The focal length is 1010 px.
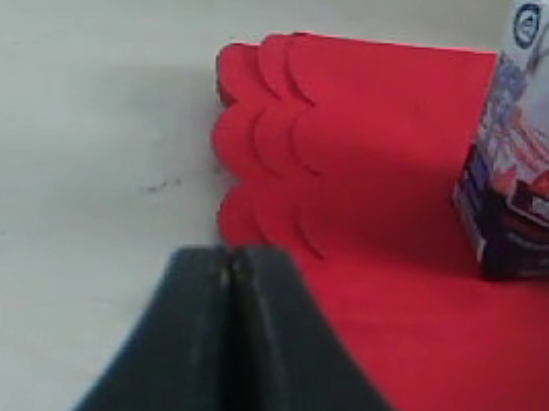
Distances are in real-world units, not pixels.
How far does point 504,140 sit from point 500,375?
7.3 cm

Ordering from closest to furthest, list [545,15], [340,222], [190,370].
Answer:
[190,370] < [545,15] < [340,222]

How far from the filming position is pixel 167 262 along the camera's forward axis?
1.188 ft

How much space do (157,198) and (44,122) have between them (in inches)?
2.48

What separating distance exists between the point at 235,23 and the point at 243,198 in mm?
129

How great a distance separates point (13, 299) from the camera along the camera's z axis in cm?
34.4

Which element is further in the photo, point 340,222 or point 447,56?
point 447,56

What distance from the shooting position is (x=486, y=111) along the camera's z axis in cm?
35.1

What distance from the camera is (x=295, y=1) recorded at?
495mm

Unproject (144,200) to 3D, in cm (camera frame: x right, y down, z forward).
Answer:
(-4.9, -0.2, 38.4)

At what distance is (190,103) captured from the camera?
427 mm

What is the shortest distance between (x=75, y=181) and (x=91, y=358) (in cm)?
8.1

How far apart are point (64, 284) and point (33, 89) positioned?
0.11 metres

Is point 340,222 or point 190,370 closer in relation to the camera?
point 190,370

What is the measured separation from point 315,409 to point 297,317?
0.053ft

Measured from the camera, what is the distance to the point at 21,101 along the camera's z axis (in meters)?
0.42

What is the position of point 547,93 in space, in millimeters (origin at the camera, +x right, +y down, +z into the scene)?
(82, -34, 308)

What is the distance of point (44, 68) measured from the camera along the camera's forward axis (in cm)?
43.3

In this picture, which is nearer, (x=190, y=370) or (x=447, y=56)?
(x=190, y=370)

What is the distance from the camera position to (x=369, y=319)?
0.34 metres

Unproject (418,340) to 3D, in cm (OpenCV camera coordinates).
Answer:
(4.6, 4.2, 33.9)

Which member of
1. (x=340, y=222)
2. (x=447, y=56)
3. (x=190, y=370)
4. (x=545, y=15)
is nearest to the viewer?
(x=190, y=370)

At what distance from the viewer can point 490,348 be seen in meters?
0.34
